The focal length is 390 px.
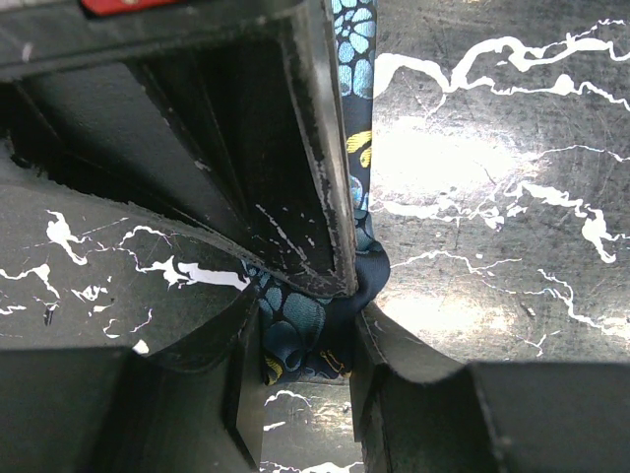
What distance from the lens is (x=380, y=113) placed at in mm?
142

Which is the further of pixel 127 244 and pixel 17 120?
pixel 127 244

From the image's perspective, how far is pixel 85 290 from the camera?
15.4cm

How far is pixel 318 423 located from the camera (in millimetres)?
165

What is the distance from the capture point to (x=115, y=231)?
0.491 ft

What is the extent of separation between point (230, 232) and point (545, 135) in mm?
125

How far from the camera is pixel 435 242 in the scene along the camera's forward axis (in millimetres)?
150

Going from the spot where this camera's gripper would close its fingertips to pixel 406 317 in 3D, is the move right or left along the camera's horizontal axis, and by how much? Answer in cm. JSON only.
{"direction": "right", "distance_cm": 3.8}

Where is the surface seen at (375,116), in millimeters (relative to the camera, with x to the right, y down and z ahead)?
(22, -46, 142)

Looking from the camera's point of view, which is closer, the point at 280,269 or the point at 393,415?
the point at 393,415

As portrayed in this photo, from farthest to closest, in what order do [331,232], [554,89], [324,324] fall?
[554,89] > [324,324] > [331,232]

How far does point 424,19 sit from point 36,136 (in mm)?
127

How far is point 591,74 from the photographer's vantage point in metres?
0.14

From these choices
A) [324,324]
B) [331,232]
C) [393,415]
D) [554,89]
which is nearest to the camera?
[393,415]

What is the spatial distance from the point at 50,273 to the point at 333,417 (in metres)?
0.13

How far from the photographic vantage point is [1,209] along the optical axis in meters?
0.15

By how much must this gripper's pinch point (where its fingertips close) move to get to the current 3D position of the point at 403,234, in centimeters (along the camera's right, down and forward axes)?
(3.6, -2.2, 0.1)

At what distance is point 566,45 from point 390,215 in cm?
8.7

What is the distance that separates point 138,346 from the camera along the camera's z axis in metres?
0.16

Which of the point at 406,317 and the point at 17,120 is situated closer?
the point at 17,120

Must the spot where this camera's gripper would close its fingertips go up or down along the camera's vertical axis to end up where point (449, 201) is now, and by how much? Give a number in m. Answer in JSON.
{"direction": "up", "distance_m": 0.034}

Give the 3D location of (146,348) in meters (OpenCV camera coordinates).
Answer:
(-0.071, 0.045, 0.159)

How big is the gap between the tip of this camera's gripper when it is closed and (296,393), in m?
0.05

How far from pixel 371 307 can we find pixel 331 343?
0.63 inches

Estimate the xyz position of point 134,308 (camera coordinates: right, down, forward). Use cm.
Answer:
(-7.4, 2.8, 15.5)

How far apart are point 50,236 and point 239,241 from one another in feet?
0.34

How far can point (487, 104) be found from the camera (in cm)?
14.1
